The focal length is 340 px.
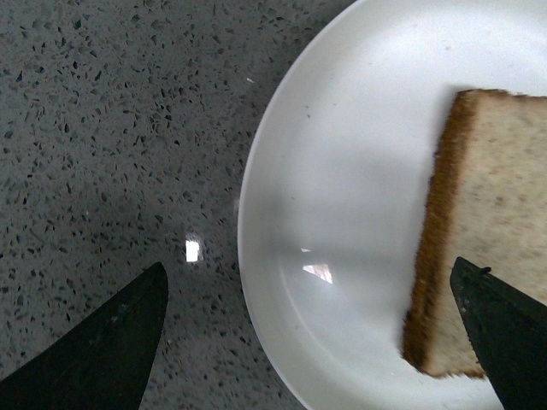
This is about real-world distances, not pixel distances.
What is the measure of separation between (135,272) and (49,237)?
0.031m

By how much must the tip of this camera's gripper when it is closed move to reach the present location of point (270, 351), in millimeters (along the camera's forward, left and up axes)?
(11, 11, -28)

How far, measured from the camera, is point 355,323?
13.3 cm

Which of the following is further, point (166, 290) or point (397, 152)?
point (397, 152)

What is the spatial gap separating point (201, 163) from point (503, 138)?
0.351 feet

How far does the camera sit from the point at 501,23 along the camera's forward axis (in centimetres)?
12.8

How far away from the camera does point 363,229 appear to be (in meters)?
0.131

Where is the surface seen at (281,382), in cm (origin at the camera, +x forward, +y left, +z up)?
(13.2, -0.3, -6.7)

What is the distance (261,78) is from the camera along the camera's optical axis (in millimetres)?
123

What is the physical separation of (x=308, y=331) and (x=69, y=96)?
120mm

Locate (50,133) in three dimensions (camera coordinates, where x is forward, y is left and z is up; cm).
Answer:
(11.5, 7.6, 2.6)

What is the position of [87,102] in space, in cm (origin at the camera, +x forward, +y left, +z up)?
(11.6, 6.4, 3.7)

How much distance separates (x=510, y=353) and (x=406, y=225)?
0.061 metres

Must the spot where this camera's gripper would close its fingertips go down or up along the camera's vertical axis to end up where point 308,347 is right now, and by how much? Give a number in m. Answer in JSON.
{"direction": "down", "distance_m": 0.034}

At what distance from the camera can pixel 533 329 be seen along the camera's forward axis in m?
0.072

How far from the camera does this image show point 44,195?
116 mm

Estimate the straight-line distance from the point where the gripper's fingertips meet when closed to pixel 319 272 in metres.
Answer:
0.029

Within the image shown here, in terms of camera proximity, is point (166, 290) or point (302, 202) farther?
point (302, 202)

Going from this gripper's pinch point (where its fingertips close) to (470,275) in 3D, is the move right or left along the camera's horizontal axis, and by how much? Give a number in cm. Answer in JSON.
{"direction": "right", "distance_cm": 4.3}

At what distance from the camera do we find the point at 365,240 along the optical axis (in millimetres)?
131

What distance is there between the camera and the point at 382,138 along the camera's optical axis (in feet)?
0.424

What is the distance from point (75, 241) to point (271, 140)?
0.252 feet

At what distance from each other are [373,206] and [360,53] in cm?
5.6

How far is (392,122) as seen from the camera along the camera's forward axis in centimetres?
12.9
